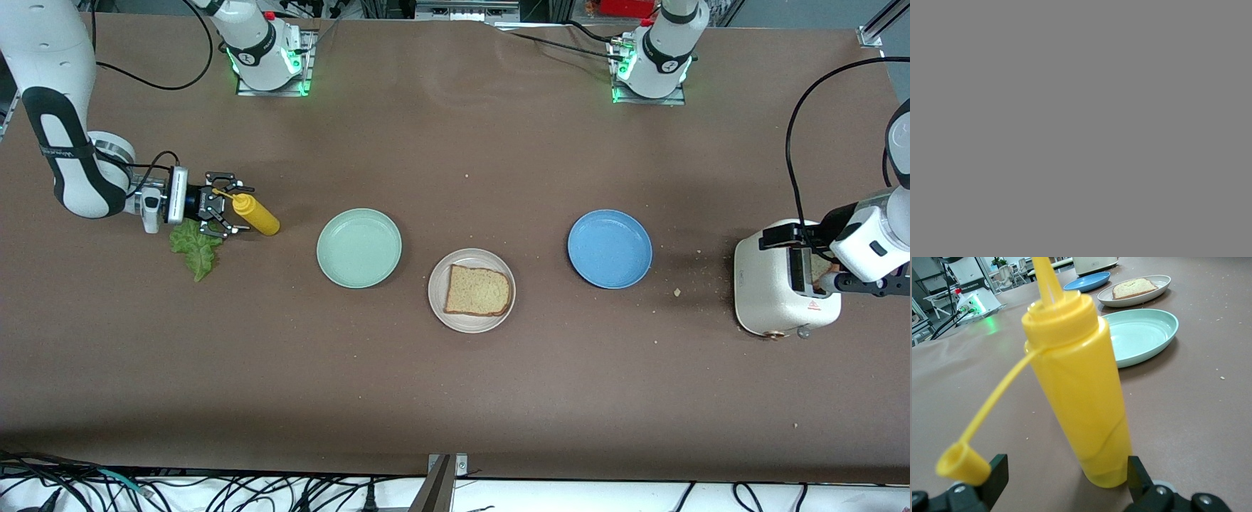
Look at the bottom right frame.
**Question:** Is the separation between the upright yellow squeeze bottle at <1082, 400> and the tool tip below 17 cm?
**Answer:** Yes.

